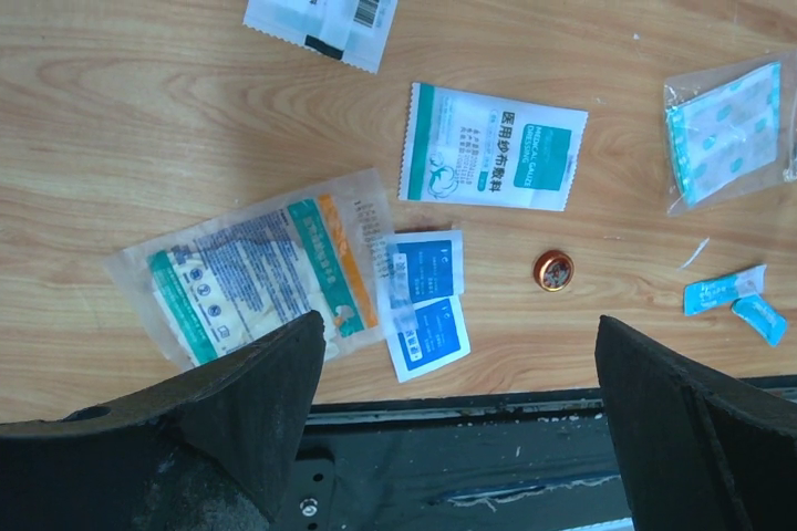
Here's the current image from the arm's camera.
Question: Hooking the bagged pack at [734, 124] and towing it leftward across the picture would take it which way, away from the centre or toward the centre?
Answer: toward the centre

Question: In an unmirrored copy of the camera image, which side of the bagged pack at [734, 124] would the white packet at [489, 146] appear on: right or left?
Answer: left

